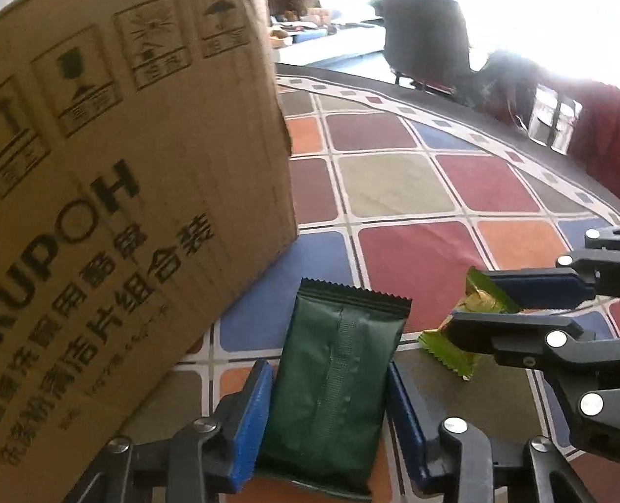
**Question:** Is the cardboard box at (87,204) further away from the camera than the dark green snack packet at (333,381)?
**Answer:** no

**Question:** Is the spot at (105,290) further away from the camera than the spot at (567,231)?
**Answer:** no

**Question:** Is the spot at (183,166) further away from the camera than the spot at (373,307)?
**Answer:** no

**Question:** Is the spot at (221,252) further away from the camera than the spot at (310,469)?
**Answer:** yes

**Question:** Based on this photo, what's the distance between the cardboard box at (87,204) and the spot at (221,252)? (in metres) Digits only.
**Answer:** 0.060

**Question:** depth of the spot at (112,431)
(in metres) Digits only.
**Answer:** 0.099

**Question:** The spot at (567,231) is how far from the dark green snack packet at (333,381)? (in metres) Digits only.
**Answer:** 0.195

